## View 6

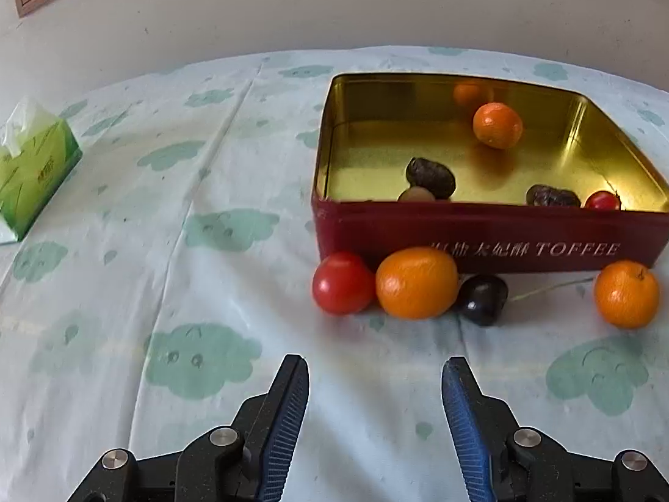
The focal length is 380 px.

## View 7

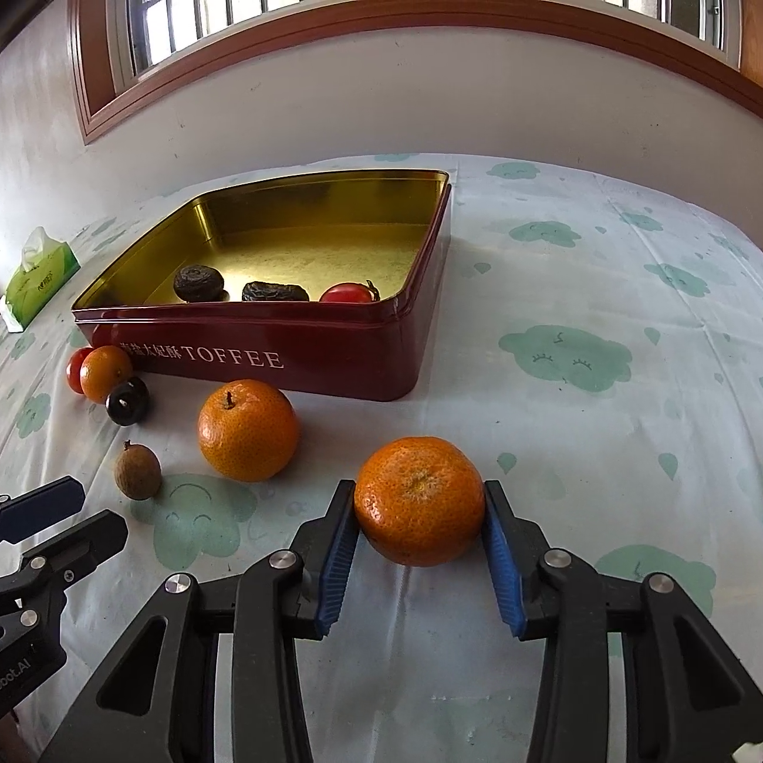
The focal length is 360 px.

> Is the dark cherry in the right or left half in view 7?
Left.
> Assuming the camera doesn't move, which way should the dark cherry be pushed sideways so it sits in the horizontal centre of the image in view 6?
Left.
